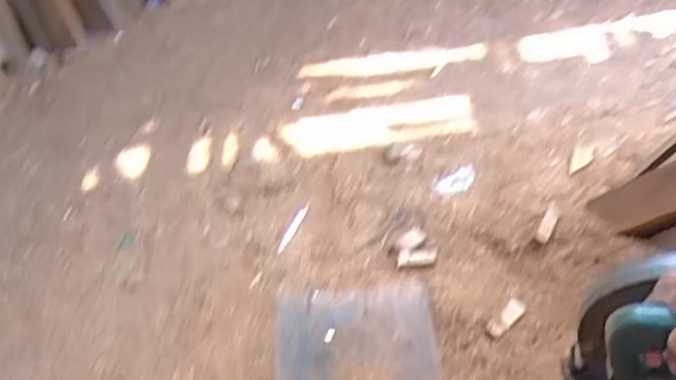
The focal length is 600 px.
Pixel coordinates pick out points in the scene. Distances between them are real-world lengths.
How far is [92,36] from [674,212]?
204.3cm

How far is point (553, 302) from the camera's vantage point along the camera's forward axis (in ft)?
4.73

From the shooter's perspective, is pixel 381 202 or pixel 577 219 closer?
pixel 577 219

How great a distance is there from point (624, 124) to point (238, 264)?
51.52 inches

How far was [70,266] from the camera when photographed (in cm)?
172.9

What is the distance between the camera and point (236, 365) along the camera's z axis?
151.2 centimetres

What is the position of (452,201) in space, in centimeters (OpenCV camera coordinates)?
(33.9, 3.3, 178.5)

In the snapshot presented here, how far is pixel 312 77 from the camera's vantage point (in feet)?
7.28

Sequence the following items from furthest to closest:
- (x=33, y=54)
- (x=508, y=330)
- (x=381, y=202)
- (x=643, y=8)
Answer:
(x=643, y=8), (x=33, y=54), (x=381, y=202), (x=508, y=330)

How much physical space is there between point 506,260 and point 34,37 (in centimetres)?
183.9

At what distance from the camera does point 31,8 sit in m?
2.16

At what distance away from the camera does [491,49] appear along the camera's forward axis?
2.18 meters

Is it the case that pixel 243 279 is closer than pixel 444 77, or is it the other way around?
pixel 243 279

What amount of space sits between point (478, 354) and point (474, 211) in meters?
0.48

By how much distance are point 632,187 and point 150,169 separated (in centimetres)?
139.3

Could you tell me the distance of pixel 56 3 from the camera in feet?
7.22

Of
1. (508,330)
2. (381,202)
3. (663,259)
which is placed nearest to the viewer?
(663,259)

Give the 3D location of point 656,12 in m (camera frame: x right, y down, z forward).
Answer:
(1.289, -0.718, 2.436)

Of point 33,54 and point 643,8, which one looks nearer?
point 33,54

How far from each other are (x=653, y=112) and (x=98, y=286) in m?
1.82

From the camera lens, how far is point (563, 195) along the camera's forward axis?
175.4 cm

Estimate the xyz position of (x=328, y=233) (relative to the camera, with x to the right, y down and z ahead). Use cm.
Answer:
(-2.8, 12.6, 173.1)

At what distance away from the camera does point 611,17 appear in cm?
241.5
